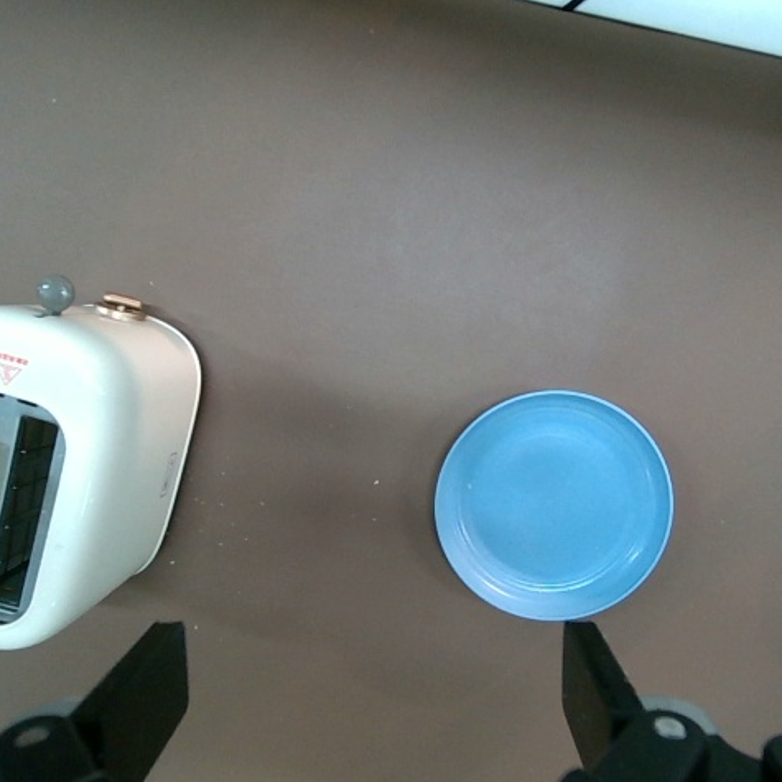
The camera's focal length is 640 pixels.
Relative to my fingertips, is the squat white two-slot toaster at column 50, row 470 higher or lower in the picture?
higher
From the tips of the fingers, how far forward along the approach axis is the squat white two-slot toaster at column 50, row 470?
0.254 metres
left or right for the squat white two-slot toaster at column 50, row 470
left
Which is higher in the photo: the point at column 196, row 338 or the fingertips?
the point at column 196, row 338
